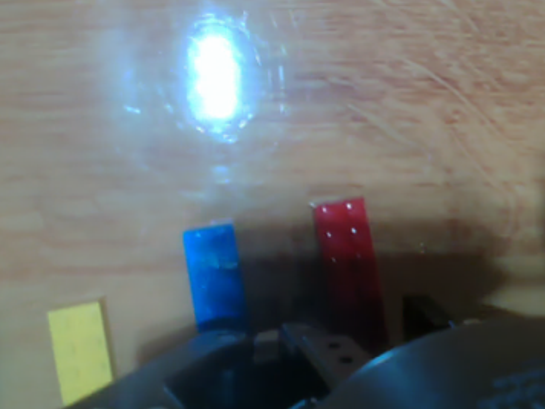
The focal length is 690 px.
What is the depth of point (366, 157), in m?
0.226
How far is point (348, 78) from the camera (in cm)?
22.5
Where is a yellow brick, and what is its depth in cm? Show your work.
Pixel: (81, 353)
Edge pixels: (55, 357), (107, 348)
Size in pixels = sqrt((107 - 55)^2 + (357 - 348)^2) = 53 px
Actual size: about 1.6 cm
Depth = focal length * actual size / size in pixels = 690 * 1.6 / 53 = 20.8 cm
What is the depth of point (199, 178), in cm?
22.4
